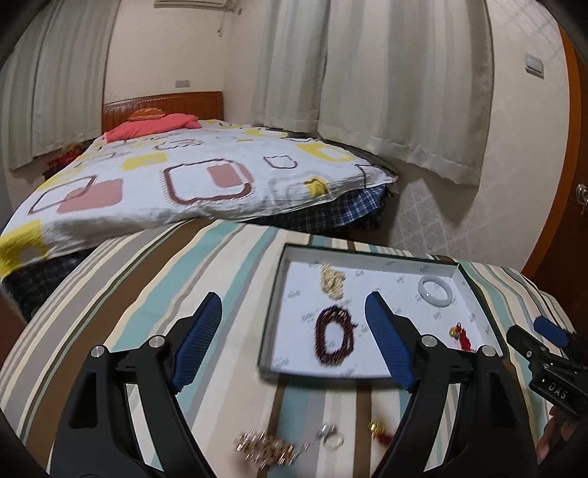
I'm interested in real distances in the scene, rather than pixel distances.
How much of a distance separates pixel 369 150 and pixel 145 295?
0.939 meters

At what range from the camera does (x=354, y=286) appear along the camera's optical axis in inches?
12.92

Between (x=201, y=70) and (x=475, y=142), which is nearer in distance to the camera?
(x=475, y=142)

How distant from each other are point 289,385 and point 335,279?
16.7 cm

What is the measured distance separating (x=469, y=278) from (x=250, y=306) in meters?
0.365

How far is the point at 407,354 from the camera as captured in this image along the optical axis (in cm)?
6.7

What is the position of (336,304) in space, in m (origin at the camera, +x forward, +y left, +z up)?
(0.294, -0.057, -0.090)

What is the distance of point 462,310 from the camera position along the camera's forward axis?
0.286 meters

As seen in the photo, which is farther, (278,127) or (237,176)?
(278,127)

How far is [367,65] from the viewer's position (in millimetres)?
740

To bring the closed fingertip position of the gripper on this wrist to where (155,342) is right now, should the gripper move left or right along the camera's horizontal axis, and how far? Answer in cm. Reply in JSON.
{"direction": "left", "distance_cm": 5.2}

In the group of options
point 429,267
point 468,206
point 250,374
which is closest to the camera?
point 250,374

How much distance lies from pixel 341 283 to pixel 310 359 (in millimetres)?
128

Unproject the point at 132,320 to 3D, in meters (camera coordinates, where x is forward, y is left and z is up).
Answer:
(0.220, 0.206, -0.105)

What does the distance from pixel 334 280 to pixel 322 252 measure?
5.4 centimetres

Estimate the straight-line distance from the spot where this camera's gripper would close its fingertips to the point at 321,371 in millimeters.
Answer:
135

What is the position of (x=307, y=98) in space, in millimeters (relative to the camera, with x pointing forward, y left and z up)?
(1094, -72, 775)

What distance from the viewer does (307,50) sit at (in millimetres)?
926

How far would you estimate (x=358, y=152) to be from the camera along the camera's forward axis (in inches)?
40.65

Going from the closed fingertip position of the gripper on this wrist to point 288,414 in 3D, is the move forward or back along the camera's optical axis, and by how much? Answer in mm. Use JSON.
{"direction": "forward", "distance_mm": 34}

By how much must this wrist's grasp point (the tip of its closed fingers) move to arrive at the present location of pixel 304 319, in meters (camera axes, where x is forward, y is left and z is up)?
(0.138, -0.013, -0.067)

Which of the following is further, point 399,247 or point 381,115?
point 399,247

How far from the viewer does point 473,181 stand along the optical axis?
0.632 metres

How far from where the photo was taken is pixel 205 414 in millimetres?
150

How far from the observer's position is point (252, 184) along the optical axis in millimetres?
637

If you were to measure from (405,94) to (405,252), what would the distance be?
2.217 feet

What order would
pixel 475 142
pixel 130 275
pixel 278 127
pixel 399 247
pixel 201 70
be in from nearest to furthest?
pixel 130 275 < pixel 475 142 < pixel 399 247 < pixel 278 127 < pixel 201 70
